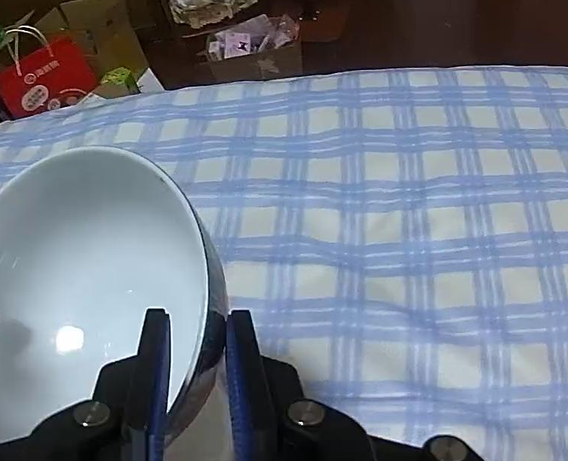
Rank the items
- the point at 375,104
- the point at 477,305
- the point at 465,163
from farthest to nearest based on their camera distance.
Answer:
the point at 375,104 → the point at 465,163 → the point at 477,305

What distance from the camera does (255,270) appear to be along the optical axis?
33.6cm

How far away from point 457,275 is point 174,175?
0.841 feet

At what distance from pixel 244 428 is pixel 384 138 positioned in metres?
0.352

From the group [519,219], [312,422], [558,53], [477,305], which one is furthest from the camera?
[558,53]

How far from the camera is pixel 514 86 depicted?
409 mm

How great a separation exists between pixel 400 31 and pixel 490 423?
1.256 meters

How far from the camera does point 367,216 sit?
361 mm

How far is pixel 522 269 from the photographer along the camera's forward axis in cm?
30.2

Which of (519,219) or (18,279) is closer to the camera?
(18,279)

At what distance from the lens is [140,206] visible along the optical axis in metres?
0.157

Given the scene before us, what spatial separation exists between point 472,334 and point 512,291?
4.3 centimetres

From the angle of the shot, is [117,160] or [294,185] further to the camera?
[294,185]

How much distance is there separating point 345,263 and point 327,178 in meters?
0.083

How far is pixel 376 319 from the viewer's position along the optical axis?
0.299 meters

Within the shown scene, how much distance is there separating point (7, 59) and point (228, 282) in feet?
3.351

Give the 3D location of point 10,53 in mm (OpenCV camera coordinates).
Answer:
(-673, -449, 958)

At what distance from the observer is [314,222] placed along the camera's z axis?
362 mm

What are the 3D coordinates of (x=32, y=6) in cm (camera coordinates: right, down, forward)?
(-82.7, -76.9, 127.7)

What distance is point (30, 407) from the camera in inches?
5.75

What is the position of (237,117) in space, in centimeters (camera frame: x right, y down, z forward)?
(-4.5, -11.2, 44.8)

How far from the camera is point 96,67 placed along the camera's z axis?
1.083 metres

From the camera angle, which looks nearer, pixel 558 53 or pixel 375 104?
pixel 375 104
